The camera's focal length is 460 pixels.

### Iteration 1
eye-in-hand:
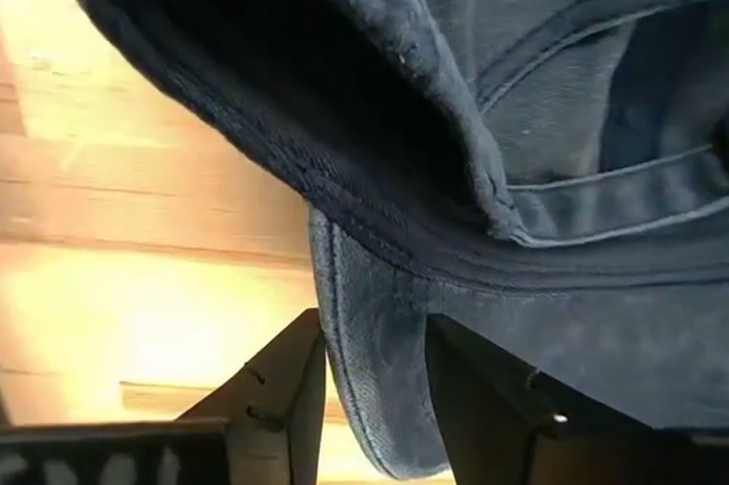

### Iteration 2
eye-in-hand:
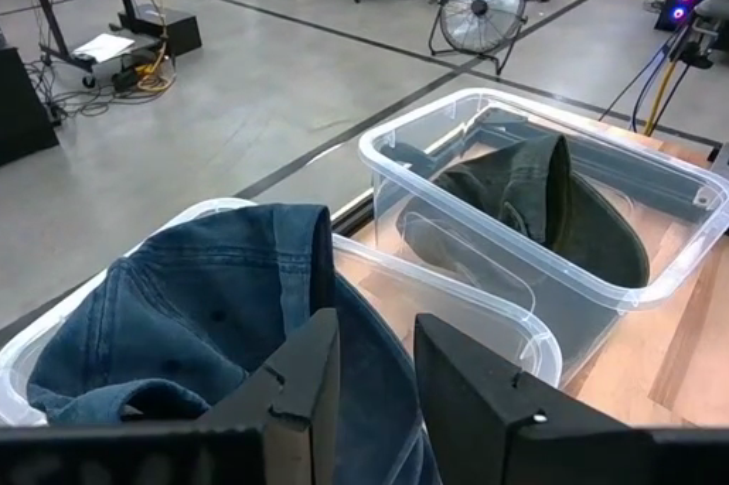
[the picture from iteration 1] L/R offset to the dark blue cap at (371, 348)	Left by 0.002 m
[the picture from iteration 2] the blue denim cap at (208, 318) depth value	0.290 m
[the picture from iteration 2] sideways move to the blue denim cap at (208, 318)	Left by 0.094 m
